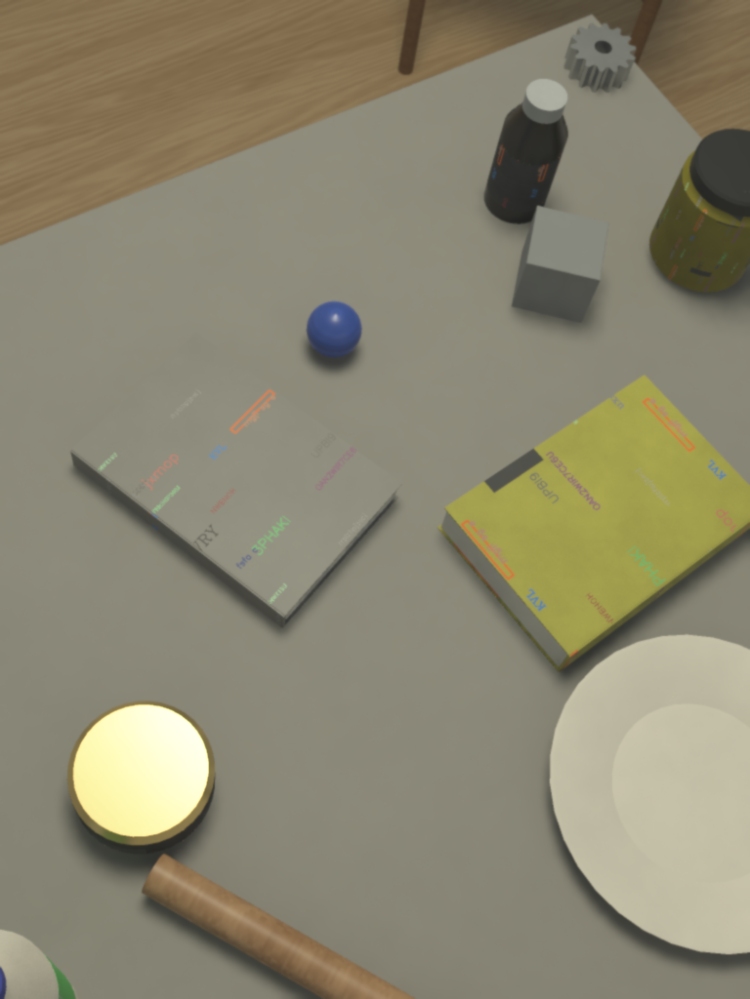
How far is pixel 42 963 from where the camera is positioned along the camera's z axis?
598 mm

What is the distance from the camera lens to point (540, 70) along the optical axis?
106.9 centimetres

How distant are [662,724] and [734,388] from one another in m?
0.274

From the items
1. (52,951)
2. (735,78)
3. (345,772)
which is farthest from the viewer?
(735,78)

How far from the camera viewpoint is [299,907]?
2.443 ft

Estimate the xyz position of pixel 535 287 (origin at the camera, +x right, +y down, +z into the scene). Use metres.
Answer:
(0.118, -0.156, 0.930)

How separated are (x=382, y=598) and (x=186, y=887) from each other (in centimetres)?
22.5

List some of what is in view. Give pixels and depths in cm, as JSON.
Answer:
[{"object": "can", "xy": [142, 777], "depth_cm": 73.4}, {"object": "bottle", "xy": [527, 153], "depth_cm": 92.3}]

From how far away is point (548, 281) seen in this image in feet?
3.022

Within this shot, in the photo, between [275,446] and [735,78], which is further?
[735,78]

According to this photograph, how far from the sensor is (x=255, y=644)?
81.4 centimetres

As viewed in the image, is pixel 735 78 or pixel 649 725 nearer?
pixel 649 725

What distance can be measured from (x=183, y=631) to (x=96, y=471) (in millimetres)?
122

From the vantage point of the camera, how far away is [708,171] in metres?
0.898

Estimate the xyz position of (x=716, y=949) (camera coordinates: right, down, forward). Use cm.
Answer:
(20.0, 26.4, 74.3)

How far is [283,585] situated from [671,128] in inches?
21.05

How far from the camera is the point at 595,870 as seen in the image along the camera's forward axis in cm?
75.8

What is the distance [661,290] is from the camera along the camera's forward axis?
0.979 metres
